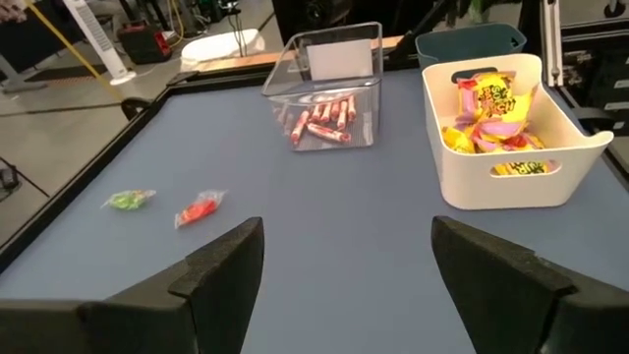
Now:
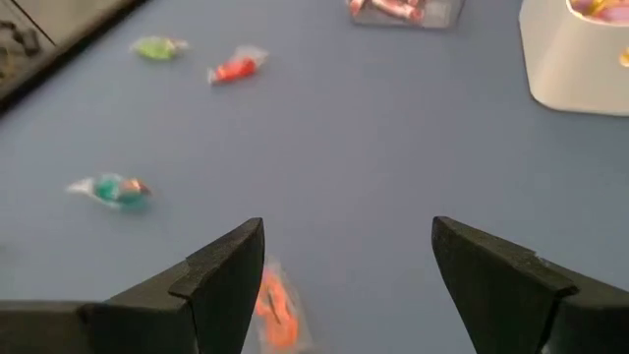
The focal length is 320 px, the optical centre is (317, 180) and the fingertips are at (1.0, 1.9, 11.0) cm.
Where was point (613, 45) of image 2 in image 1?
[480, 166]
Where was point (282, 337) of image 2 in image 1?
out of view
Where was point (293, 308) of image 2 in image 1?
out of view
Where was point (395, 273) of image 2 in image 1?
out of view
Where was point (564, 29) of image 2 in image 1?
[446, 160]
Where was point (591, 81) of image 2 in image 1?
[479, 189]
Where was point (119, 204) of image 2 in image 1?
out of view
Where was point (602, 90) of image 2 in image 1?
[490, 194]
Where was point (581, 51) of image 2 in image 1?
[462, 172]
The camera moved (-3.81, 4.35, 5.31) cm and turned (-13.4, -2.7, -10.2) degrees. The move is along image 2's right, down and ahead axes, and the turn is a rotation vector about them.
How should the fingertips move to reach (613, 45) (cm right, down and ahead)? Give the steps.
Same point in image 1: (480, 166)
Lens distortion: small
With the camera's turn undone = (480, 166) rotated by (13.4, 2.7, 10.2) degrees = (511, 121)
Shift in x = 511 - 613 = -102 px
Pixels from centre = 511 - 317 = 194 px
Depth = (focal length · move right - pixels from centre · move ahead) / shift = (320 · (-3.81) - 194 · 5.31) / (-102) = (-1219.2 - 1030.14) / (-102) = -2249.34 / (-102) = 22.1 cm
Right of the camera ≈ 20.7 cm
Down from the camera ≈ -9.4 cm
Offset = (right, down, depth) - fingertips = (20.7, -9.4, 22.1) - (1.0, 1.9, 11.0) = (19.7, -11.3, 11.1) cm
Between the fingers? no
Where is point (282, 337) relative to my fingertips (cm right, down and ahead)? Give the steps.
Same point in image 1: out of view, so can't triangulate
Depth ≈ 18.5 cm
Right of the camera = (x - centre x) · depth / focal length = (282 - 317) · 18.5 / 320 = -2.0 cm
Down from the camera = (y - centre y) · depth / focal length = (337 - 180) · 18.5 / 320 = 9.1 cm
Offset = (right, down, depth) - fingertips = (-2.0, 9.1, 18.5) - (1.0, 1.9, 11.0) = (-3.0, 7.2, 7.5) cm
Between the fingers? no
